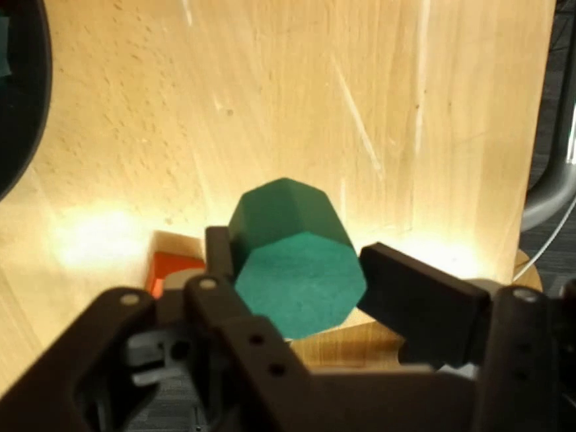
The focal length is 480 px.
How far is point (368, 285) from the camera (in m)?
0.153
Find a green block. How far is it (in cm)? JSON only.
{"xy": [299, 276], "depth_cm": 14.5}
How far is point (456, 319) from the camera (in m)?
0.101
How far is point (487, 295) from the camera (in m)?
0.124
